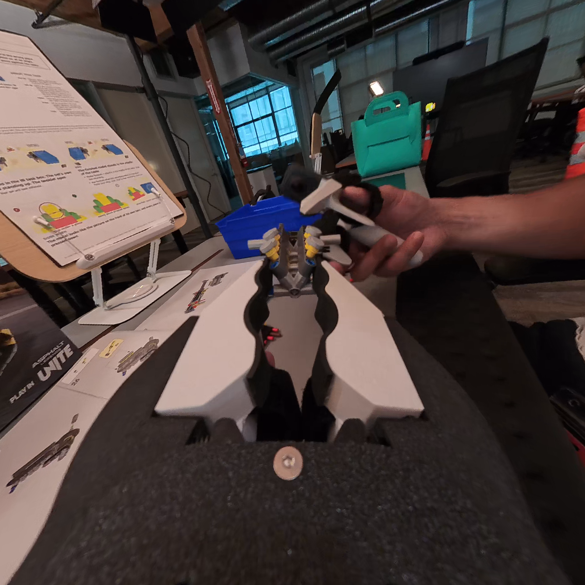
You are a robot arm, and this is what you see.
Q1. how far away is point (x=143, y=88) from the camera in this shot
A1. ~418.8 cm

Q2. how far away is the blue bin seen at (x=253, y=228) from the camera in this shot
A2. ~58.0 cm

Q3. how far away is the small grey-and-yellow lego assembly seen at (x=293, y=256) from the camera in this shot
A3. ~13.8 cm

